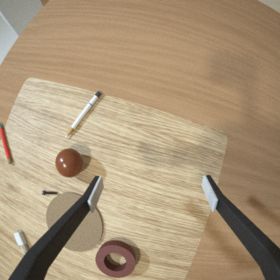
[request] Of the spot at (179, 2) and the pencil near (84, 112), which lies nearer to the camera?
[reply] The pencil near (84, 112)
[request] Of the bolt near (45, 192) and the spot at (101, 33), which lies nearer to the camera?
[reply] The bolt near (45, 192)
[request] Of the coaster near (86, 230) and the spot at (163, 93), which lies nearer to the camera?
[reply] The coaster near (86, 230)
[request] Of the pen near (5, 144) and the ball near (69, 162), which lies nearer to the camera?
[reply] The ball
